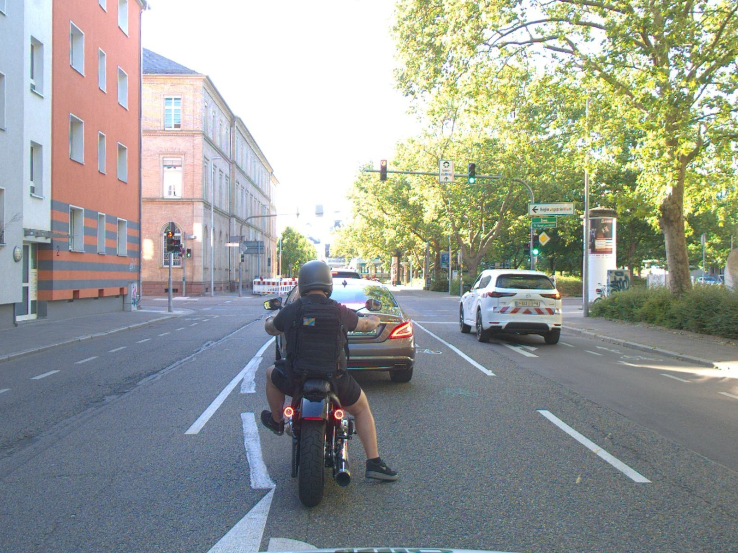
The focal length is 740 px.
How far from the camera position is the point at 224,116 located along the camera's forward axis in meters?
56.8

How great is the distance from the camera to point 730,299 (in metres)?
17.2

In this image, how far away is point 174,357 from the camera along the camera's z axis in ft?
45.8

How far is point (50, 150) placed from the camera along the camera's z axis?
70.6 ft

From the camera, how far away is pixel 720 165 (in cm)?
2184

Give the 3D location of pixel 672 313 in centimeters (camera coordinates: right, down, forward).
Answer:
(824, 96, 2043)

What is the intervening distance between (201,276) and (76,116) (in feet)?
81.8

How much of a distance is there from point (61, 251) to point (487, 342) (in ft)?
43.0

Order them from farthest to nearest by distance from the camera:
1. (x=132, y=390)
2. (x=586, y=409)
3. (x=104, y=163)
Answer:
(x=104, y=163)
(x=132, y=390)
(x=586, y=409)

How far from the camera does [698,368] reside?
13252mm

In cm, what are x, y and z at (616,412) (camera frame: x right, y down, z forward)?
(285, 150, 864)

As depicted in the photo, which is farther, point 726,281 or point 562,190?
point 562,190

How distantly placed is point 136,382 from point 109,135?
18.2 m

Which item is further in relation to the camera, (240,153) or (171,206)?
(240,153)

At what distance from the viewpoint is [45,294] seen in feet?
71.2

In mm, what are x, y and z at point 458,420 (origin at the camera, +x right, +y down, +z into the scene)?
(947, 1451, 7894)

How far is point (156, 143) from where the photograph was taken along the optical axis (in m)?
47.8

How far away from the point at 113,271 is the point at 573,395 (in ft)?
70.6

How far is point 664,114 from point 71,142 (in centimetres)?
1786

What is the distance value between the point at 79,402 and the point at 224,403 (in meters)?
1.90

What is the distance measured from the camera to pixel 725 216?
2177cm

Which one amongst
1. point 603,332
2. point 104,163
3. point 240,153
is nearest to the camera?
point 603,332

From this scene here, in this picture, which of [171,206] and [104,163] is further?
[171,206]
